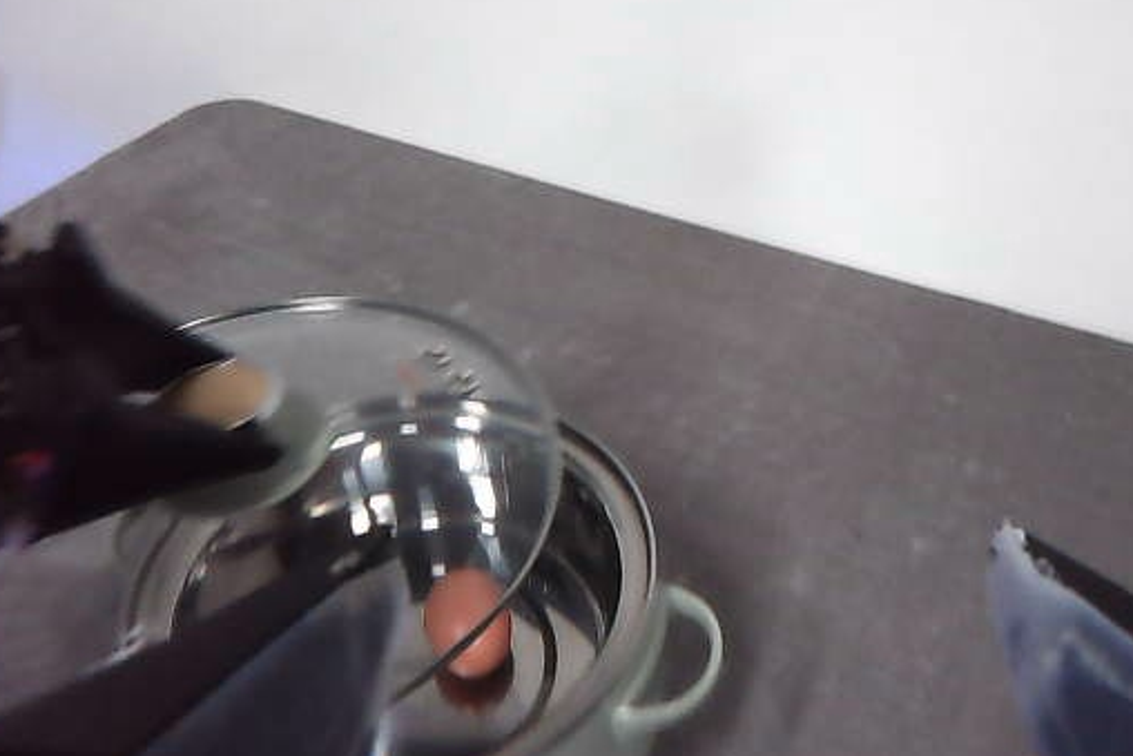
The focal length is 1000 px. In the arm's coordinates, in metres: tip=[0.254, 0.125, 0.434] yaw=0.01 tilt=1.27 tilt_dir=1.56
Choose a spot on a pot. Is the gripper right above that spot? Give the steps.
Pot: pixel (636, 719)
Spot straight below the gripper: below the image
Gap right in the image ≈ 0.000 m
Gap up in the image ≈ 0.156 m
Image right, in the arm's axes = (cos(yaw), sin(yaw)) = (cos(0.01), sin(0.01)) = (1.000, 0.010)
Image up, in the arm's axes = (-sin(yaw), cos(yaw)) = (-0.010, 1.000)
Move = gap right × image right + gap up × image up = 0.000 × (1.000, 0.010) + 0.156 × (-0.010, 1.000) = (-0.002, 0.156) m
Goal = tip + move = (0.254, 0.125) + (-0.002, 0.156) = (0.252, 0.281) m
Length of the move = √((-0.002)² + 0.156²) = 0.156 m
Lined up (within 0.02 m)? 0.156 ≥ 0.02, so no
